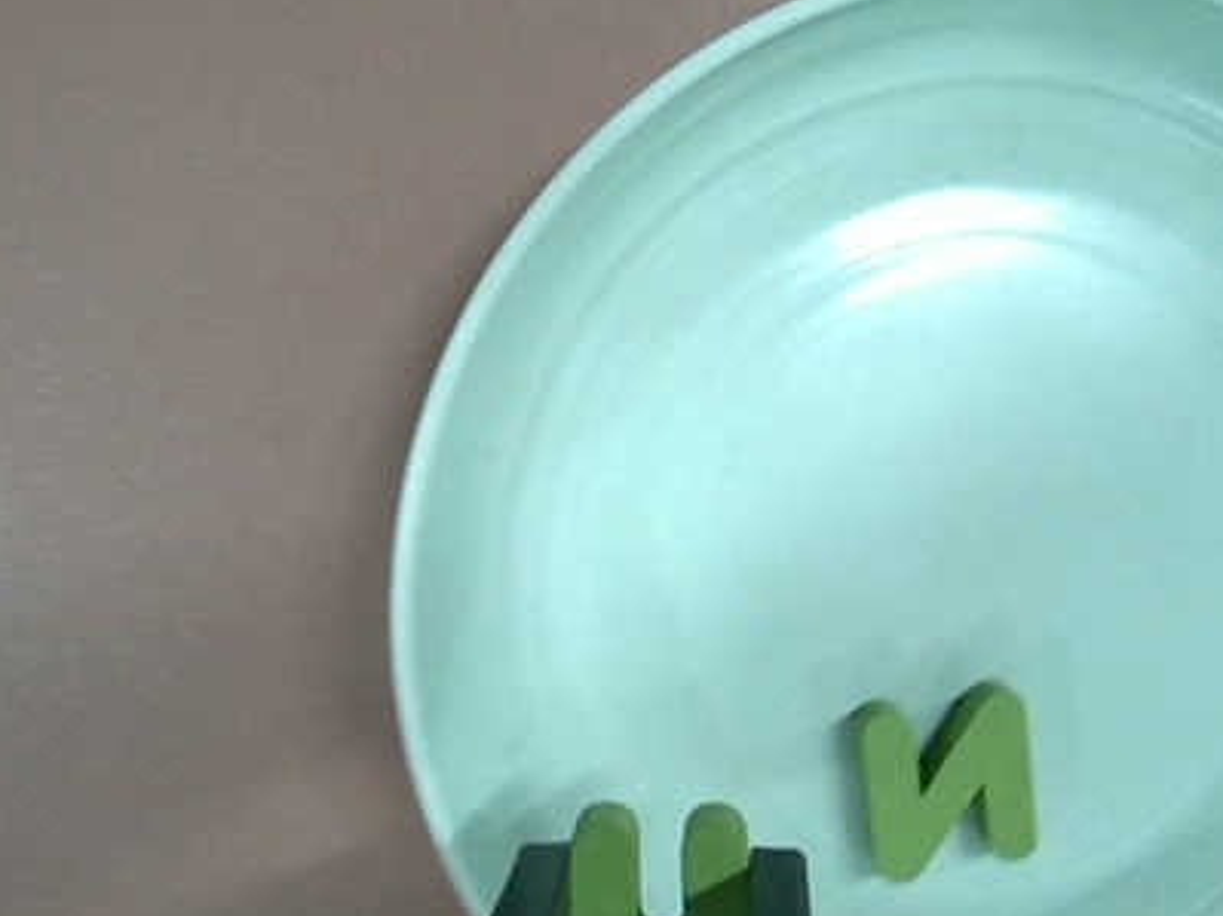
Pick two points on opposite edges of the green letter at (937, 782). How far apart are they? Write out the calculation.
True size ≈ 2.9 cm
Edge pixels: (864, 795), (1027, 768)
Size in pixels = √((1027 - 864)² + (795 - 768)²) = 165 px
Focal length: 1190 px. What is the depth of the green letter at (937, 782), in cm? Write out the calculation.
Distance = focal length · true size / size in pixels = 1190 · 2.9 / 165 = 20.9 cm
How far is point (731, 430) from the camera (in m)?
0.197
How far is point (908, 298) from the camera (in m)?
0.198
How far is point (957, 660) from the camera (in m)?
0.208
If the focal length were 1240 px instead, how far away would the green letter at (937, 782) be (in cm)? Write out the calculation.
Distance = focal length · true size / size in pixels = 1240 · 2.9 / 165 = 21.8 cm
